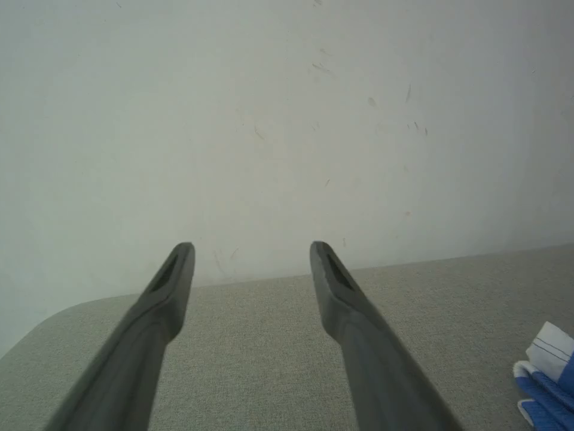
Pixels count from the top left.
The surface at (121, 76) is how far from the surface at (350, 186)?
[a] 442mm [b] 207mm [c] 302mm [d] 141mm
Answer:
[a] 442mm
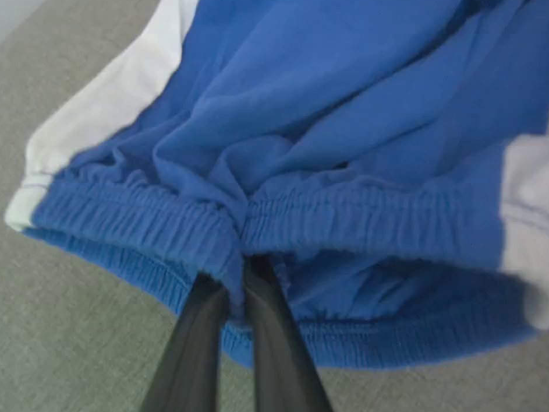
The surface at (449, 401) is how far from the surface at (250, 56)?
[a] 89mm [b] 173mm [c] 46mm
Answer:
[b] 173mm
